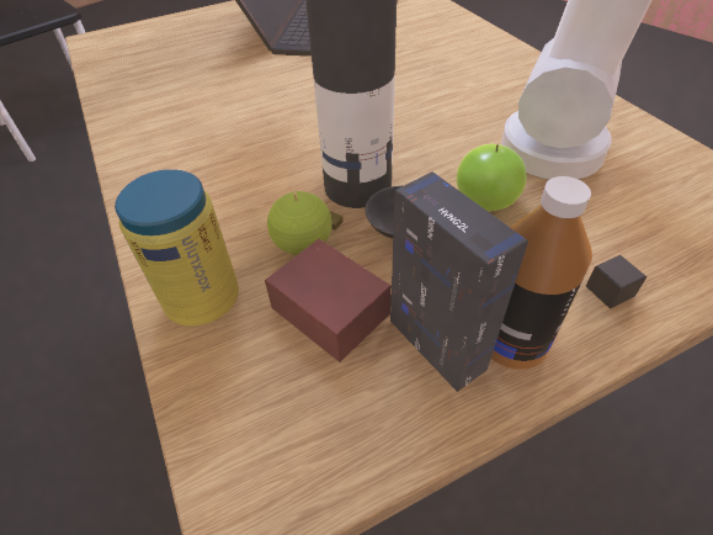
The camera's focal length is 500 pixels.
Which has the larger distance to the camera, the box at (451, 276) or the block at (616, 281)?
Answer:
The block.
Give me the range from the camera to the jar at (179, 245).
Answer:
41.8cm.
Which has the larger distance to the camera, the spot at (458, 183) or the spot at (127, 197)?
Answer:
The spot at (458, 183).
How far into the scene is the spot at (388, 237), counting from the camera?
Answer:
56.3cm.
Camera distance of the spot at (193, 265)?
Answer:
44.1cm.
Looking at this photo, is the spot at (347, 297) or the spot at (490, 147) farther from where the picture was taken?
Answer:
The spot at (490, 147).
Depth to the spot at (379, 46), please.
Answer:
47.5cm.
